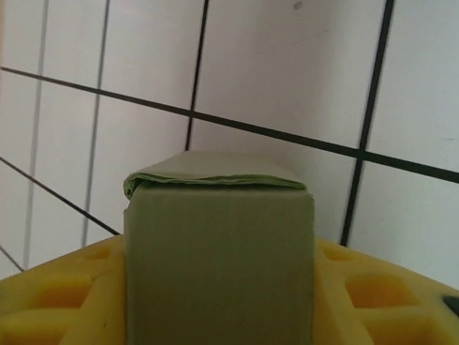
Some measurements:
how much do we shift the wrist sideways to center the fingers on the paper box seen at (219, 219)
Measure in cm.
Right: 0.1 cm.

